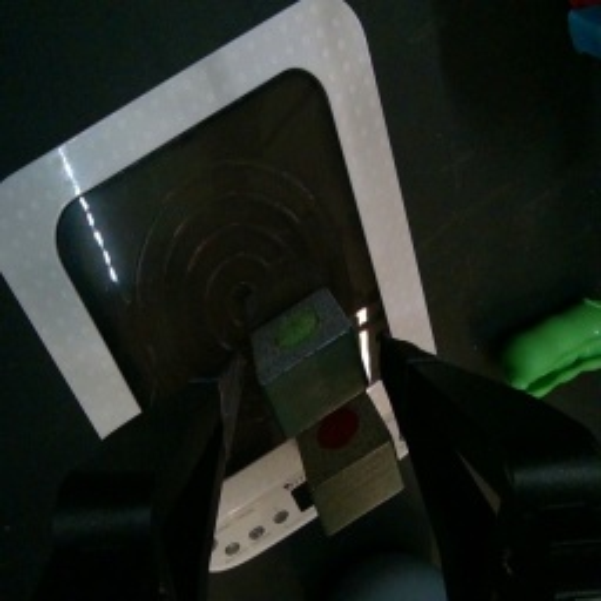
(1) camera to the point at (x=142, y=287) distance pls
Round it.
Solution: 16 cm
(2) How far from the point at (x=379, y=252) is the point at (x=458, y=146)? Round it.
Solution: 5 cm
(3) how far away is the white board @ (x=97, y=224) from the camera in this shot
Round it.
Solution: 15 cm
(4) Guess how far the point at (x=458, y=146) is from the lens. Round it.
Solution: 18 cm
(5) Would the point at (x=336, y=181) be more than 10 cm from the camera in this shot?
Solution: yes
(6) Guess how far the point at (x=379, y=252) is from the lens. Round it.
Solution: 18 cm
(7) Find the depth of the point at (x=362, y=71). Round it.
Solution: 16 cm
